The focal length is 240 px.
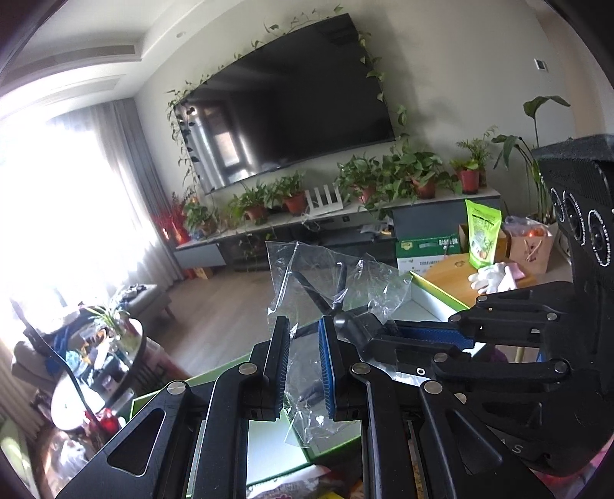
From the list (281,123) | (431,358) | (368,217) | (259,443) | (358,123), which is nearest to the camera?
(431,358)

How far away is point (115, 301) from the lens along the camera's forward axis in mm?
1386

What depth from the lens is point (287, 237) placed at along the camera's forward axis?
1638 millimetres

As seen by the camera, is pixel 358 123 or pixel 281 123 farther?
pixel 281 123

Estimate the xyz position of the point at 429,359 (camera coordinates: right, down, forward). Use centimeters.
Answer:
(6.3, 5.0, 10.1)

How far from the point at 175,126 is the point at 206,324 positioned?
1.703m

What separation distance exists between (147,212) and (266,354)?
104.12 inches

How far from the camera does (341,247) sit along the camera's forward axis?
1.513 meters

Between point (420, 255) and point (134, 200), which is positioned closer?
point (420, 255)

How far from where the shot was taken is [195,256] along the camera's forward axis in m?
2.084

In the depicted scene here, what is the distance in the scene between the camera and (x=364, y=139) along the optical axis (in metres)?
1.259

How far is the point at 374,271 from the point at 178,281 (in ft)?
8.912

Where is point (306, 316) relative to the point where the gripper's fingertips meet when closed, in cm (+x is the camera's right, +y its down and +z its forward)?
(0.1, 0.1, 1.9)

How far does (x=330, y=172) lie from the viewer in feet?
4.878

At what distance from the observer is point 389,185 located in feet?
3.830

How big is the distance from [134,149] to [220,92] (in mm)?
1313

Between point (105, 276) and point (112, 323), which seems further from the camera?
point (105, 276)

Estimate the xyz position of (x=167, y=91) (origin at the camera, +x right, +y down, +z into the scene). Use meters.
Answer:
(-1.296, -1.606, 1.512)

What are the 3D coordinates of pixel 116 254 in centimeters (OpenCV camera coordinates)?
(-190.6, -7.3, 182.2)

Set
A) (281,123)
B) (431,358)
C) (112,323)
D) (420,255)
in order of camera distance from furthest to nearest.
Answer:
(281,123) → (420,255) → (112,323) → (431,358)

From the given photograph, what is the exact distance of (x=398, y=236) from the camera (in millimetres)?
1294

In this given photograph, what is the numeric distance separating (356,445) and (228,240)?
1.802 metres

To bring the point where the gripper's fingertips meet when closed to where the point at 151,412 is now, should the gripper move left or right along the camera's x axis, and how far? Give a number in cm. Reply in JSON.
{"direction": "left", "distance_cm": 5.2}

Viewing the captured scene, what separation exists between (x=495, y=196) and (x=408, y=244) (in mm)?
604

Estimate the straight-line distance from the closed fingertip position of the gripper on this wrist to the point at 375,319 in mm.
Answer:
47

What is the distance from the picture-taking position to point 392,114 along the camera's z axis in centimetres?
114.7

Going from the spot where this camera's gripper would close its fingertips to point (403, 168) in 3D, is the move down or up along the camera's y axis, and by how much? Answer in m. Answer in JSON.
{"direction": "up", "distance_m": 0.528}
